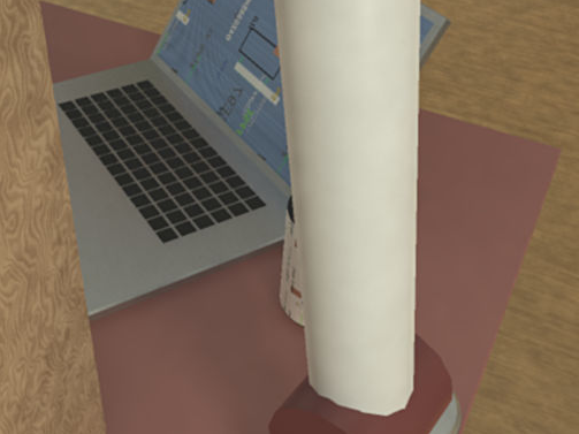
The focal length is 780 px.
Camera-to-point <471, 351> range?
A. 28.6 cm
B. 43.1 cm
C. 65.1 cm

C

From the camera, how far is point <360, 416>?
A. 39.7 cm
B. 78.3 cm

A

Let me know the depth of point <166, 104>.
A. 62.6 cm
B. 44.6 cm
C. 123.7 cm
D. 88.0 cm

D

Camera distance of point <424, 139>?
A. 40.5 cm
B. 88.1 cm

B

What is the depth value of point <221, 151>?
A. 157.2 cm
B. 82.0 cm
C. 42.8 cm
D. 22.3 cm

B

